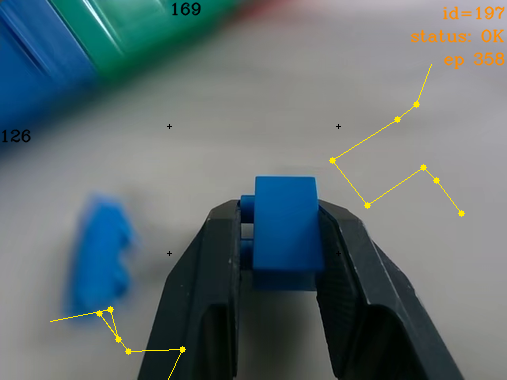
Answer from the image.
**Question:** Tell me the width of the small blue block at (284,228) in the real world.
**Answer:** Approx. 1.7 centimetres

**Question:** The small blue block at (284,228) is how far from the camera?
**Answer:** Approx. 8.3 centimetres

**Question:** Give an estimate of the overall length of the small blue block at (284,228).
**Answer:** Approx. 3.2 centimetres

